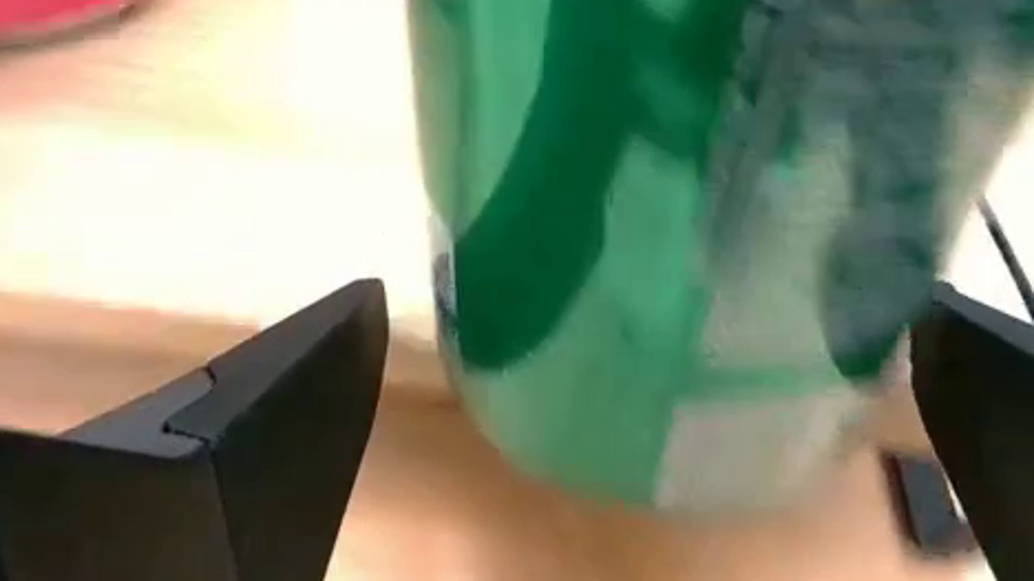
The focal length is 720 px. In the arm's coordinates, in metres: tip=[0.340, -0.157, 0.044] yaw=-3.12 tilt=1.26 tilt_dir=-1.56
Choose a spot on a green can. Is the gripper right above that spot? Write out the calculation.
Green can: at (624, 124)
Where the gripper would land: (624, 498)
Gap right in the image ~ -0.009 m
Gap up in the image ~ -0.020 m (measured parallel to the ground, though from here the point appears above the landing spot)
Image right, in the arm's axes = (cos(yaw), sin(yaw)) = (cos(-3.12), sin(-3.12)) = (-1.000, -0.022)
Image up, in the arm's axes = (-sin(yaw), cos(yaw)) = (0.022, -1.000)
Move = gap right * image right + gap up * image up = -0.009 * (-1.000, -0.022) + (-0.020) * (0.022, -1.000) = (0.009, 0.020) m
New position = tip + move = (0.340, -0.157) + (0.009, 0.020) = (0.349, -0.137) m
Distance to move = sqrt(0.009**2 + 0.020**2) = 0.022 m
Lined up (within 0.02 m)? 0.022 >= 0.02, so no
